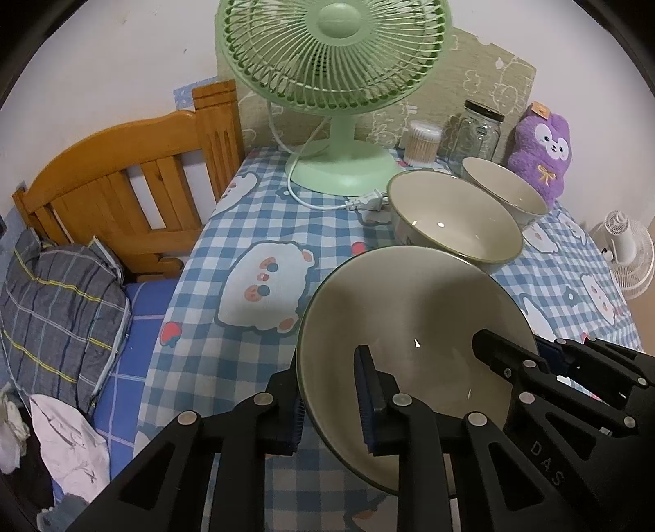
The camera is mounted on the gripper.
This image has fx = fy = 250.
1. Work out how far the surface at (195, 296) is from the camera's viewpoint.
7.8 in, roughly.
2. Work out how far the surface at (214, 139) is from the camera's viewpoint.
13.7 in, roughly.
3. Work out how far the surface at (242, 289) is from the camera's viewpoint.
8.1 in, roughly.
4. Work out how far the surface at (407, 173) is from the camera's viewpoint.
8.2 in, roughly.
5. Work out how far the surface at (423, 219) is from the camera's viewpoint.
8.8 in, roughly.
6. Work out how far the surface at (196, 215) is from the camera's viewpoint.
19.9 in, roughly.
